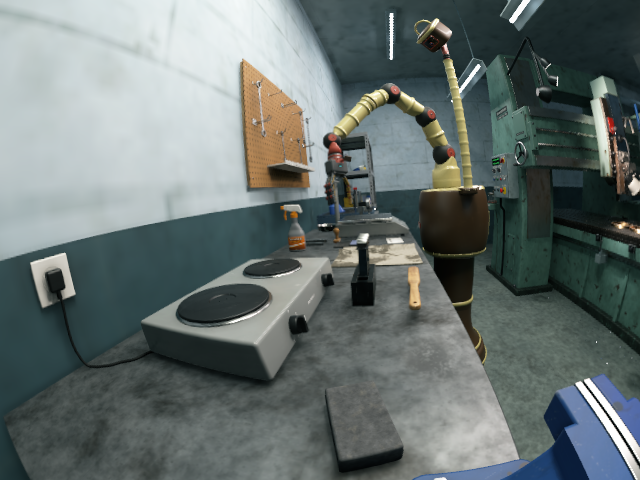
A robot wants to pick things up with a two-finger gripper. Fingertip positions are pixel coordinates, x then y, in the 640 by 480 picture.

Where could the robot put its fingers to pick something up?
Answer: [[321, 434], [395, 419]]

